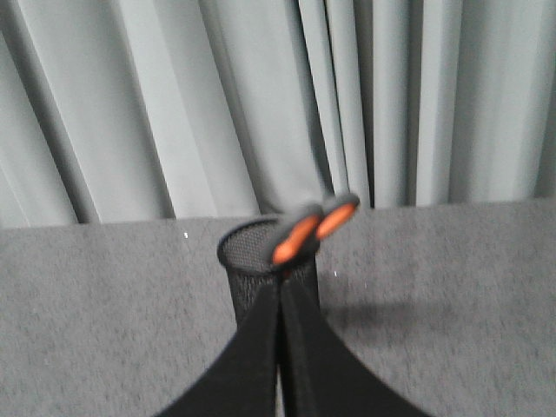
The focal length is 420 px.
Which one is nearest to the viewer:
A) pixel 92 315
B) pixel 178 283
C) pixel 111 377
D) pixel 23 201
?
pixel 111 377

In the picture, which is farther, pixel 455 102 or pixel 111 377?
pixel 455 102

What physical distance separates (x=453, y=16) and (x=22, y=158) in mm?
604

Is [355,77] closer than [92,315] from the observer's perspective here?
No

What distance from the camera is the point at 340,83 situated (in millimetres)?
545

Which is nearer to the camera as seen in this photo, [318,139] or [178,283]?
[178,283]

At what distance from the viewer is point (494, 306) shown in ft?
1.321

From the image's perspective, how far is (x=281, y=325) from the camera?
0.295 feet

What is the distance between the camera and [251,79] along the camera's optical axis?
57.4cm

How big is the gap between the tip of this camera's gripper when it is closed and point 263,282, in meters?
0.215

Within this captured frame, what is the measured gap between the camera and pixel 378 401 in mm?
62

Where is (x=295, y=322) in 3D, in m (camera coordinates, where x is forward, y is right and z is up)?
(0.088, 0.003, -0.026)

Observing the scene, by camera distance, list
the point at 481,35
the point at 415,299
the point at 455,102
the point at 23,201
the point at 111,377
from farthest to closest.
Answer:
the point at 23,201
the point at 455,102
the point at 481,35
the point at 415,299
the point at 111,377

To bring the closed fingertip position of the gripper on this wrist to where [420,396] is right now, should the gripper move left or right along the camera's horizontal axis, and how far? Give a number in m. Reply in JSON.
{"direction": "right", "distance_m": 0.105}

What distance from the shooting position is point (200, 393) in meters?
0.066

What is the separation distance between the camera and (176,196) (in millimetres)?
638

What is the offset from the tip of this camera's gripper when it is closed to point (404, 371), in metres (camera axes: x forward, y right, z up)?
(0.231, 0.099, -0.108)

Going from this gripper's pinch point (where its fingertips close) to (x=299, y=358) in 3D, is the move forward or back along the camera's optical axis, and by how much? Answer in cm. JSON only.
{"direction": "back", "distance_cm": 4.1}

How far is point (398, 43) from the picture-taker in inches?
20.42

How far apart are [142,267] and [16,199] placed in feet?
0.865

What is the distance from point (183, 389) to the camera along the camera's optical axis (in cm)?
35.4

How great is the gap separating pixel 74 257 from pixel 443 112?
51.4 centimetres

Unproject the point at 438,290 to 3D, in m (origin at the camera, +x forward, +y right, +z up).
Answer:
(0.431, 0.158, -0.092)

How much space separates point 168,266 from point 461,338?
0.332 m

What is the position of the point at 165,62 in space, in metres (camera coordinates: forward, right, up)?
(0.535, -0.145, 0.171)

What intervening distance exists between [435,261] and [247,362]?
0.439 meters

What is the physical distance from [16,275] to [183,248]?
8.20 inches
